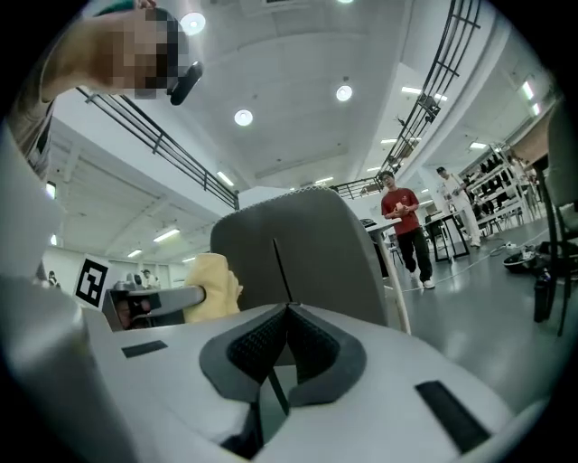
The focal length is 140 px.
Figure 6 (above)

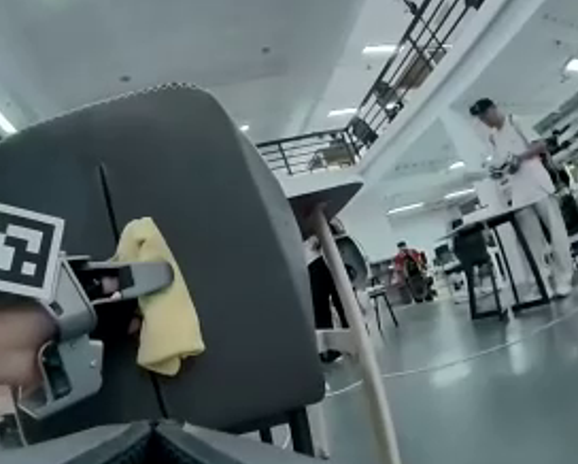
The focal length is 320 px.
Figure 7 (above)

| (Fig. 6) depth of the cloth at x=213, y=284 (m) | 0.204 |
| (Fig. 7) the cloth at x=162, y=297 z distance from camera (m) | 0.302 |
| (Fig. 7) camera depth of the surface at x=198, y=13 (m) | 5.590 |
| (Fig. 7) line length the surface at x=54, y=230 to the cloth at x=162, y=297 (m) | 0.134 |
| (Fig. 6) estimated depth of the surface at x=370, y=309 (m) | 0.250 |
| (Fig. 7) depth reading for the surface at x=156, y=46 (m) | 5.773 |
